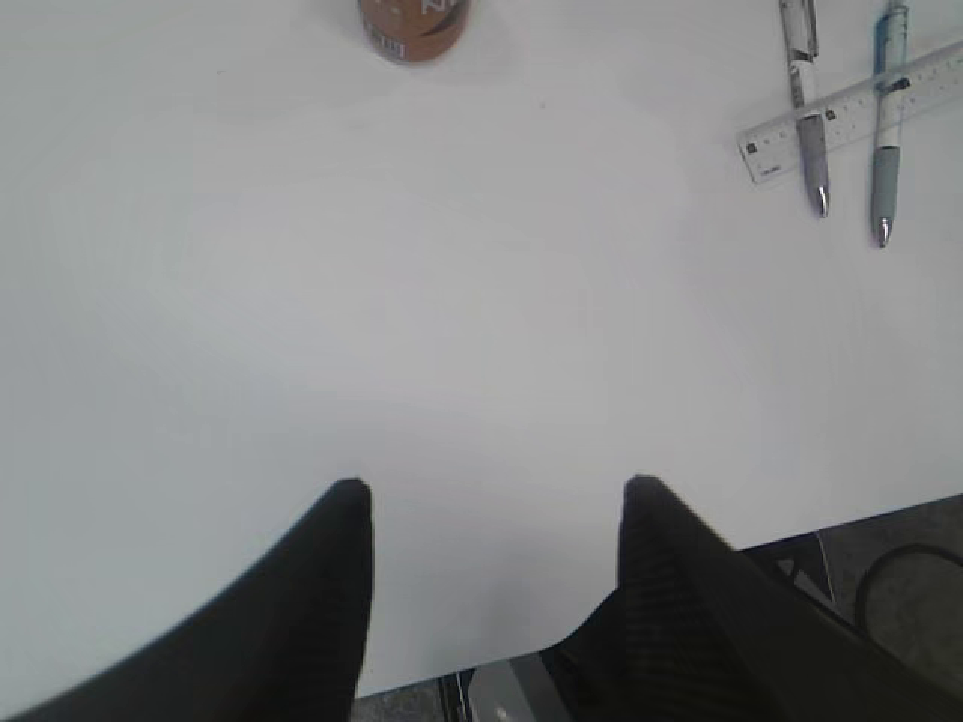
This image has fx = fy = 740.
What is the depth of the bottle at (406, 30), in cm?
37.4
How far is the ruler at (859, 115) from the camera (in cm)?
42.7
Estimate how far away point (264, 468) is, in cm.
37.4
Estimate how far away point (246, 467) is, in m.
0.37
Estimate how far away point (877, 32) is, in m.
0.43
